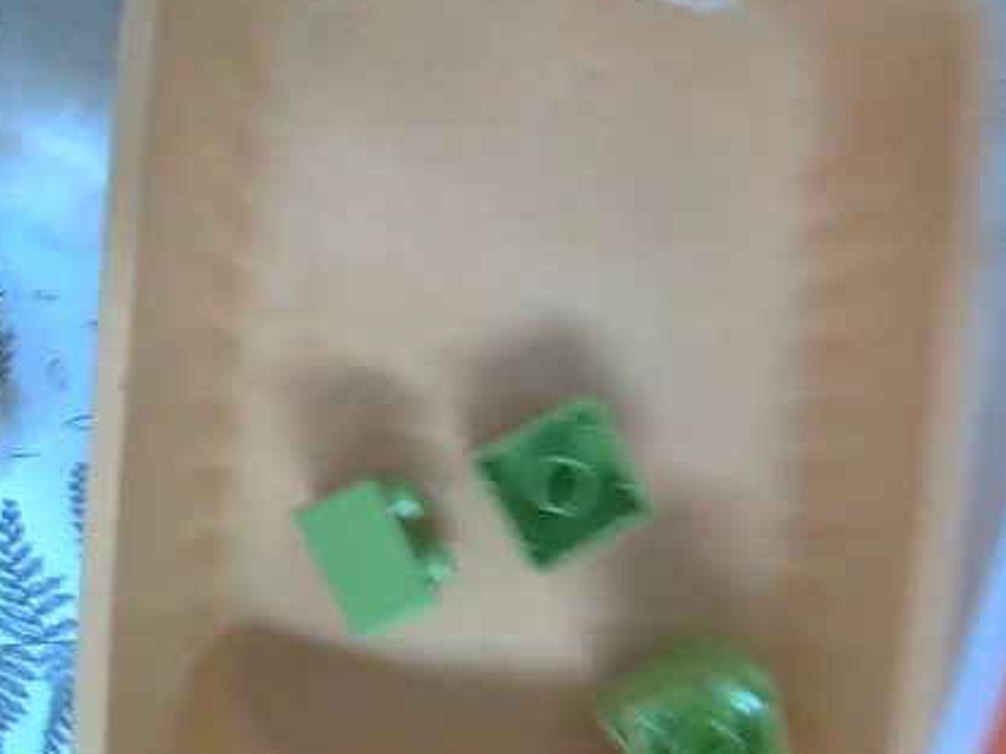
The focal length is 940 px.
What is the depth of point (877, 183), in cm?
22.0
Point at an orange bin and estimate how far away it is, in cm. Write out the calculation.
Position in the image: (168, 386)
Edges: (96, 413), (956, 470)
Span in pixels = √((956 - 96)² + (470 - 413)²) = 862 px
Physical span ≈ 16.3 cm
Depth = focal length · physical span / span in pixels = 940 · 16.3 / 862 = 17.8 cm
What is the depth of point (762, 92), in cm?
23.6
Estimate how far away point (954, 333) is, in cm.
19.0
